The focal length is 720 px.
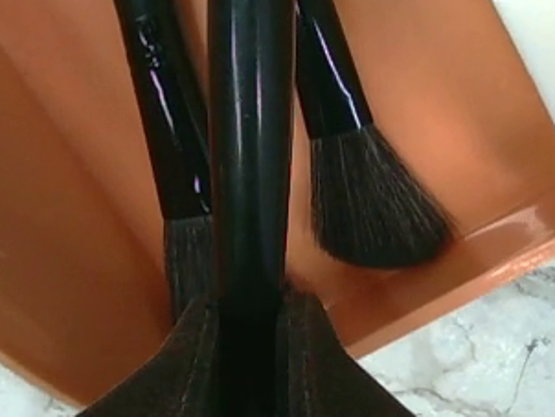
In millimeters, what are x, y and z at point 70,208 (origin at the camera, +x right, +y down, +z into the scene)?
(-47, 0, 166)

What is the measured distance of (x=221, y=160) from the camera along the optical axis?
120mm

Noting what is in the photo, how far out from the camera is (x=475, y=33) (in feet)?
0.497

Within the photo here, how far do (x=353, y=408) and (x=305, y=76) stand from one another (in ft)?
0.287

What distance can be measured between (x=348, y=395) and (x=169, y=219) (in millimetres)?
90

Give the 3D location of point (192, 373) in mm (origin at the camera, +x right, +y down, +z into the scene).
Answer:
(-12, 23, 99)

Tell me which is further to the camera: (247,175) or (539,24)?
(247,175)

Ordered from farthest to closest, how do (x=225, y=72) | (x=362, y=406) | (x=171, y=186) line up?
(x=171, y=186) > (x=225, y=72) > (x=362, y=406)

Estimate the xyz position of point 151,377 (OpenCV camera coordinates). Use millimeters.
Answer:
(-17, 23, 98)

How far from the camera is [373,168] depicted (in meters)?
0.158

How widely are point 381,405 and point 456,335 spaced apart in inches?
11.40

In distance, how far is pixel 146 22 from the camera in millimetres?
155

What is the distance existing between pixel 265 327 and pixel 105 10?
8.5 centimetres

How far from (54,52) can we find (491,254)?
11.1 centimetres

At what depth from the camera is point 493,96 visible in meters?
0.155

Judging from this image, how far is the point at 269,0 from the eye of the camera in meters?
0.111

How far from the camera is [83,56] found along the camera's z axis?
6.76 inches

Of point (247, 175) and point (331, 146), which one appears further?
point (331, 146)

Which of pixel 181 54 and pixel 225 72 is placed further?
pixel 181 54

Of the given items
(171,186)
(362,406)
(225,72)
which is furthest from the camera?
(171,186)

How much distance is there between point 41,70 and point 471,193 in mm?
106

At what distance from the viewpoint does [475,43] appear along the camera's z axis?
152mm

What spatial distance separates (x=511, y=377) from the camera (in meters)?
0.364
